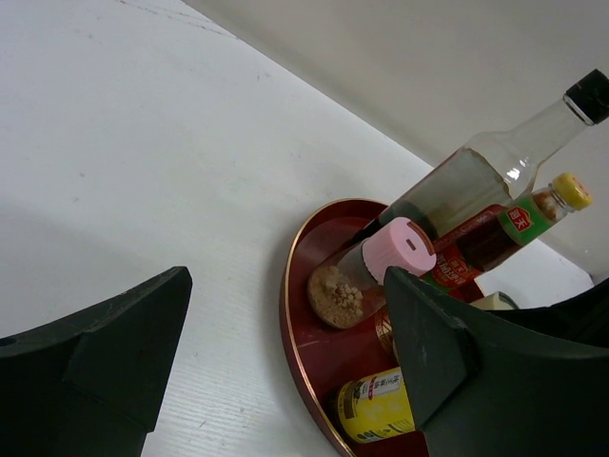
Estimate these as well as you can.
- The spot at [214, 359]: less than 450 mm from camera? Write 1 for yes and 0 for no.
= 1
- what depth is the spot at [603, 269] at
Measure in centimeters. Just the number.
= 80.2
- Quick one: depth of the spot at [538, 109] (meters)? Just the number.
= 0.568
